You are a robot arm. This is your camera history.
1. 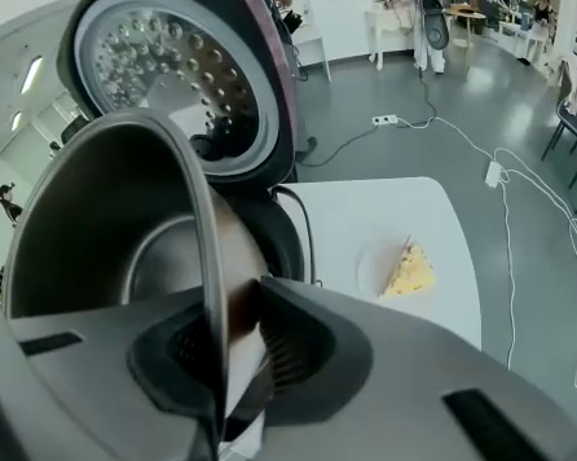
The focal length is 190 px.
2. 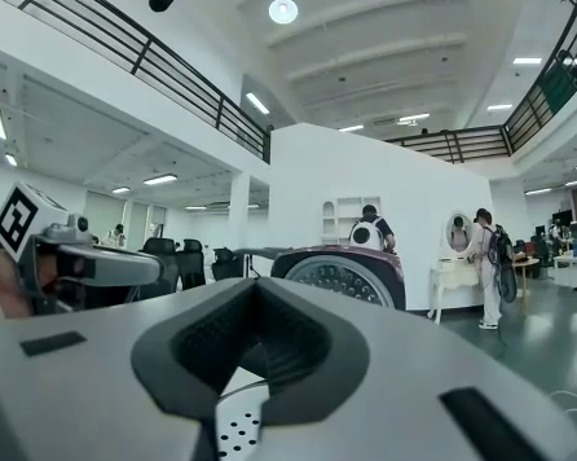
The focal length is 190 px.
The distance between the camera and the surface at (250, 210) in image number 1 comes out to 253 mm.
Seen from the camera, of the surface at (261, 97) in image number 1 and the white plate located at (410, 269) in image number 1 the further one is the white plate located at (410, 269) in image number 1.
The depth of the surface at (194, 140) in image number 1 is 199 mm.
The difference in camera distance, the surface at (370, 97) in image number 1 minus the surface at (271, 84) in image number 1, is 1613 mm.
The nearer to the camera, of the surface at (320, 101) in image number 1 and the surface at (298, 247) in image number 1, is the surface at (298, 247) in image number 1.
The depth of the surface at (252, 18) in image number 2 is 2918 mm.
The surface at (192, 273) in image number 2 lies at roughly 2255 mm from the camera.
